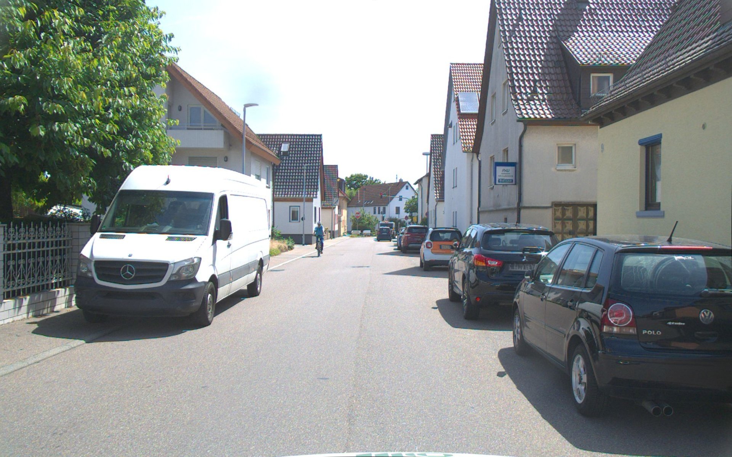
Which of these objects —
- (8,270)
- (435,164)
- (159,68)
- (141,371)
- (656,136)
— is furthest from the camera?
(435,164)

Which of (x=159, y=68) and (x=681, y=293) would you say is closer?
(x=681, y=293)

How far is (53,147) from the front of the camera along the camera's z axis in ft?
29.7

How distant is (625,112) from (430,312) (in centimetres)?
596

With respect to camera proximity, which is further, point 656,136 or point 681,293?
point 656,136

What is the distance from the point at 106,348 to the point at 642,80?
10.6 metres

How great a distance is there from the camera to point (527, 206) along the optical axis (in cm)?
2160

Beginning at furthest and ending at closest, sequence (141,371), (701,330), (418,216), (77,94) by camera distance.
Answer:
1. (418,216)
2. (77,94)
3. (141,371)
4. (701,330)

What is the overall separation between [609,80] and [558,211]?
4872 millimetres

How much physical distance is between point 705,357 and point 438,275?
15741 mm

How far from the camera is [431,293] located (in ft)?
47.5

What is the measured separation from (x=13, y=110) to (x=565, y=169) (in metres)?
17.9

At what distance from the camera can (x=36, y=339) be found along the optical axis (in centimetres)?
837

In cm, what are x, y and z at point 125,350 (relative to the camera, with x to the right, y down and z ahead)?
(-317, 154, 791)

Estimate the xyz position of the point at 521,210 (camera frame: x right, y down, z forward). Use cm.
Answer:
(527, -47, 2167)

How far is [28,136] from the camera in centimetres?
920

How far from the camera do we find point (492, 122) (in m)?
27.6

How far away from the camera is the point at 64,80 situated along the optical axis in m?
8.25

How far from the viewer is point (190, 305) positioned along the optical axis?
29.8 ft

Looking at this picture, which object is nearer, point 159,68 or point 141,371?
point 141,371

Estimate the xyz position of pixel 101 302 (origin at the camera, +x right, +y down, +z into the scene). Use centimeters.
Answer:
(-392, 107, 894)

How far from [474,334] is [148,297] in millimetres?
4833

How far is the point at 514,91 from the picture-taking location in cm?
2242
